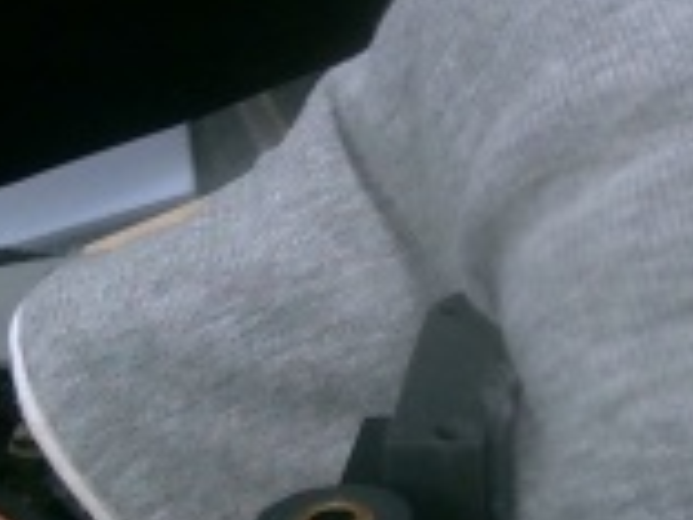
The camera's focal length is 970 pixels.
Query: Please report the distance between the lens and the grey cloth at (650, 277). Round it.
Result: 8 centimetres
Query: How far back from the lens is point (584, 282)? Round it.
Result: 8 centimetres
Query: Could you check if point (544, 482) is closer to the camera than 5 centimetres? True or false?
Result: false
